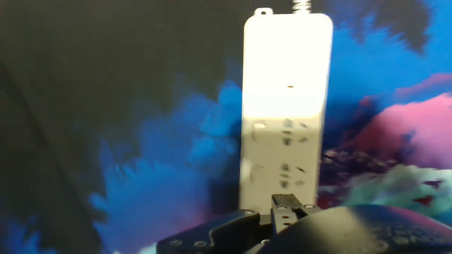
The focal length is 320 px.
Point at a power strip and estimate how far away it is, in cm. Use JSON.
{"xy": [287, 38], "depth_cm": 27.4}
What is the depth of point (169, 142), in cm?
32.7
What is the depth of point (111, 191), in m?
0.34
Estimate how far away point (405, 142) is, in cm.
31.7
